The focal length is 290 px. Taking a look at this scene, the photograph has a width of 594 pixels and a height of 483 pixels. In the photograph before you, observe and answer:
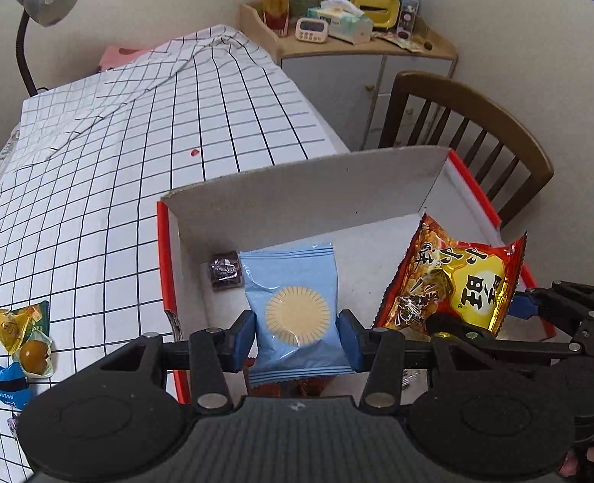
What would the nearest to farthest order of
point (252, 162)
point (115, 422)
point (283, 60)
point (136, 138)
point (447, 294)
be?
point (115, 422) < point (447, 294) < point (252, 162) < point (136, 138) < point (283, 60)

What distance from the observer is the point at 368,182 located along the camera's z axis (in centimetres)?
26.4

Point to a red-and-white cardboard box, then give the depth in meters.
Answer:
(300, 196), 0.252 meters

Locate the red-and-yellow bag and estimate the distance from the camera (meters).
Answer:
(456, 287), 0.153 meters

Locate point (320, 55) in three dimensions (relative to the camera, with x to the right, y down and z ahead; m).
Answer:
(0.055, -0.433, 0.562)

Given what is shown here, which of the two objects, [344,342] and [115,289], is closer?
[344,342]

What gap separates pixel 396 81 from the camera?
579 mm

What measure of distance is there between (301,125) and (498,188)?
541 mm

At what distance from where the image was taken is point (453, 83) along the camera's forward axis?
51.2 centimetres

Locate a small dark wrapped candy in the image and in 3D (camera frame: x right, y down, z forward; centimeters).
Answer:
(225, 271), at (-6.8, 2.8, 26.5)

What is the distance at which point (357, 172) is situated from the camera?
24.8 centimetres

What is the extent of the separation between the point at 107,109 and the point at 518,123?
908 millimetres

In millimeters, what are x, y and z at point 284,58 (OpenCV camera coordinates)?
(-27, -405, 539)

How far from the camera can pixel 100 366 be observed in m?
0.063

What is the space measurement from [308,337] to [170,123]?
0.443 metres

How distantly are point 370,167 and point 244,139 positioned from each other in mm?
226

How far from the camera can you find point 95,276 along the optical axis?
0.277 meters

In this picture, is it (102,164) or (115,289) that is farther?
(102,164)

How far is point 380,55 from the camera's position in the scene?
0.606 meters

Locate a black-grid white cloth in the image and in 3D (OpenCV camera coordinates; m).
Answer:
(147, 146), at (-0.240, -0.154, 0.396)

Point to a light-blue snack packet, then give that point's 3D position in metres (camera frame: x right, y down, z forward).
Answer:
(296, 310), at (-0.001, 0.036, 0.145)

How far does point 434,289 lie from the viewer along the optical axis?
16.3 cm
